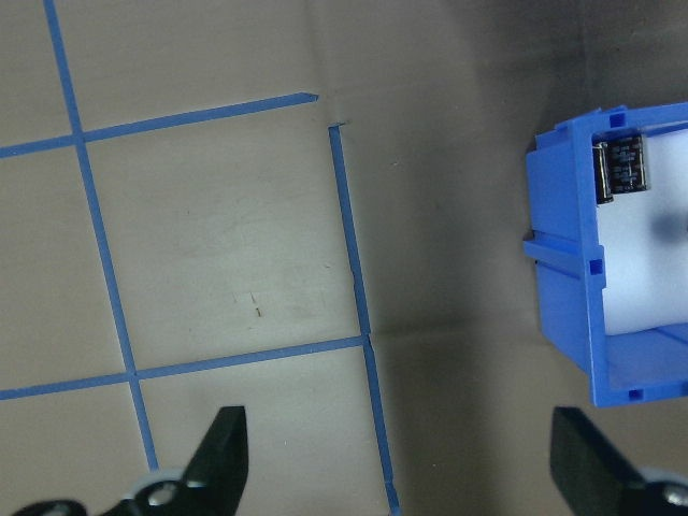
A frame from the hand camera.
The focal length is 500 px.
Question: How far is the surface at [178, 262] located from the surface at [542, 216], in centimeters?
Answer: 34.1

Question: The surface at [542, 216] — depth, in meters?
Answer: 0.433

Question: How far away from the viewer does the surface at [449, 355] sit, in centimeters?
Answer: 49.0

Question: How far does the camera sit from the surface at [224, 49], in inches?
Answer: 18.0

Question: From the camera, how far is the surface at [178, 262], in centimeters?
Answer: 48.6

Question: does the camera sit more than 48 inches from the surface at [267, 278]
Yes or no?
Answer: no

